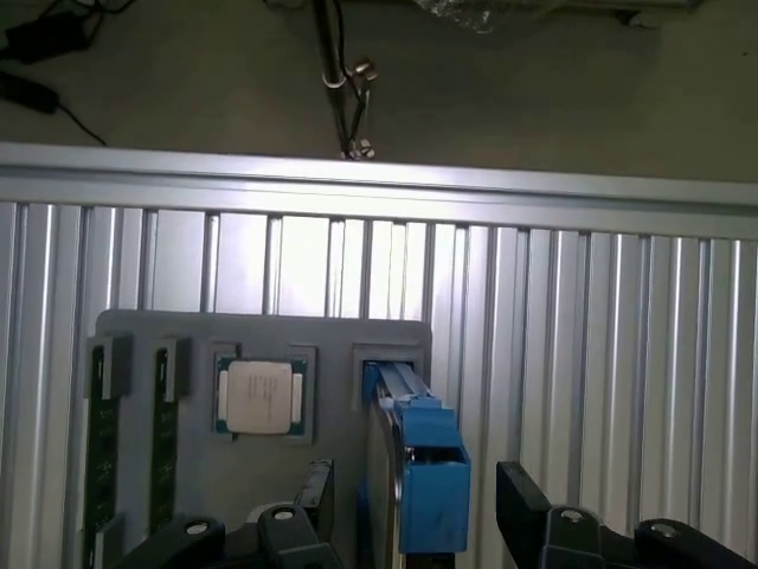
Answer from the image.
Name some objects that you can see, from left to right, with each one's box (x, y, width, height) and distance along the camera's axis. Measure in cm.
1. black power adapter: [0, 71, 59, 43]; 109.0 cm
2. black power adapter: [2, 11, 88, 53]; 110.0 cm
3. green RAM module: [82, 345, 36, 224]; 26.4 cm
4. gray plastic board: [97, 311, 334, 256]; 28.0 cm
5. green RAM module: [149, 349, 30, 184]; 26.5 cm
6. blue plastic device: [362, 363, 108, 192]; 13.4 cm

